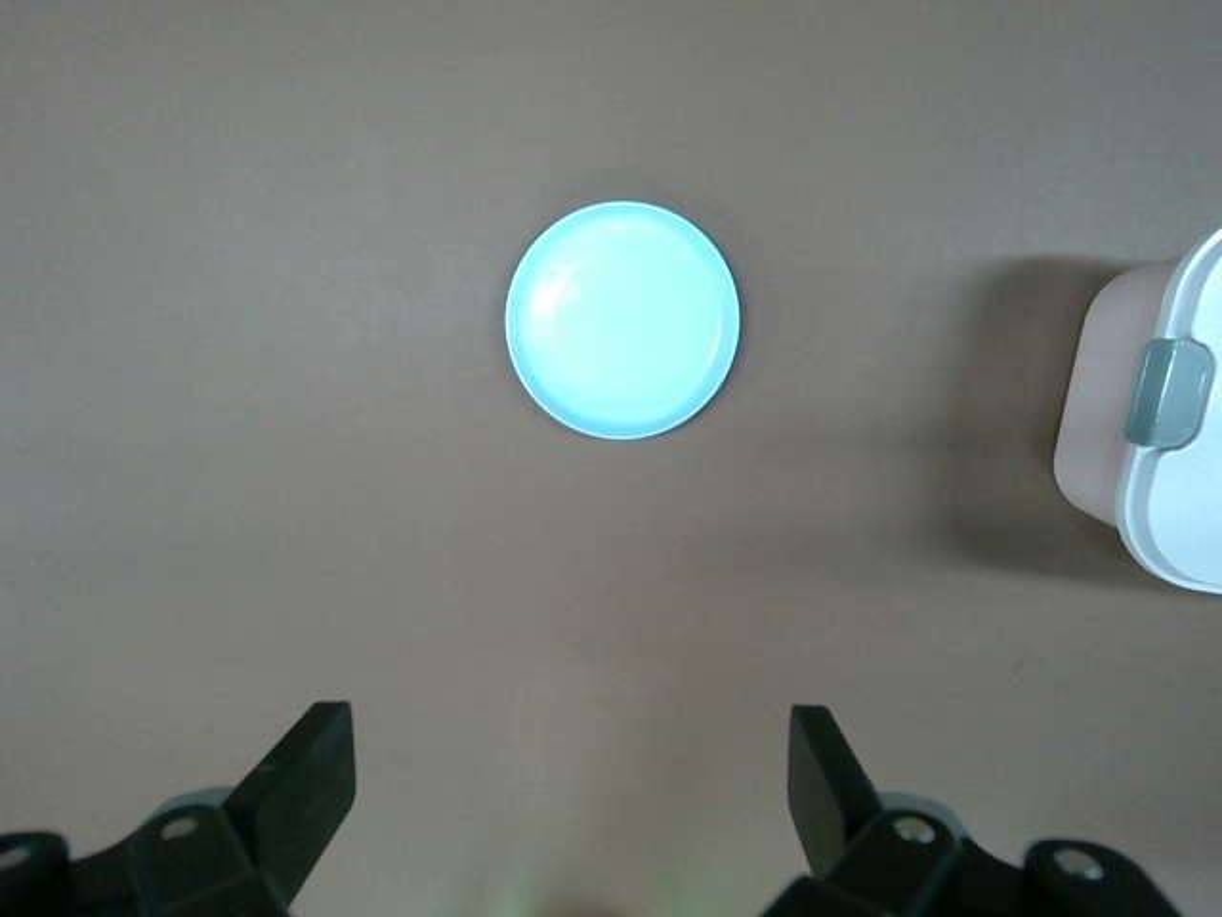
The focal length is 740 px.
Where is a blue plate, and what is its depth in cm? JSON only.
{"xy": [621, 314], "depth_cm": 59.6}
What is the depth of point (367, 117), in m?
0.59
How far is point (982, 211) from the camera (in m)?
0.58
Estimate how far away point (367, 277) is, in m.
0.61
